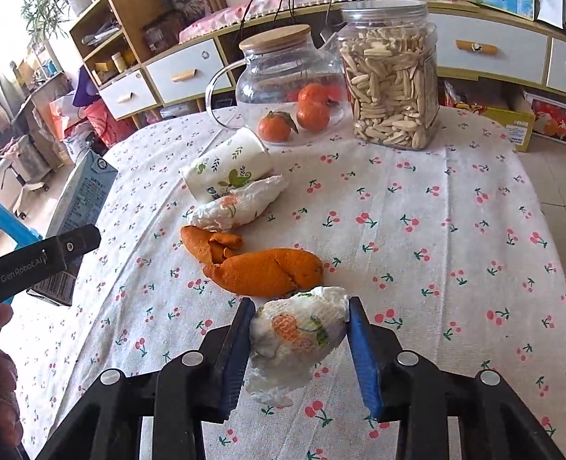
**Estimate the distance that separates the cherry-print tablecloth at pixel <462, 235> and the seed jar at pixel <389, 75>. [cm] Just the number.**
15.6

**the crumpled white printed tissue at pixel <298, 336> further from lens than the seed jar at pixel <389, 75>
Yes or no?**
No.

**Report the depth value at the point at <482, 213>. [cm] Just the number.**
19.1

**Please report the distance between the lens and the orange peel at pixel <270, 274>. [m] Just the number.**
0.194

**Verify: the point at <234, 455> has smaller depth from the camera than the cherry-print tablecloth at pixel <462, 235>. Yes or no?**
Yes.

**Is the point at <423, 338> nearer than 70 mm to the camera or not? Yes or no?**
No.

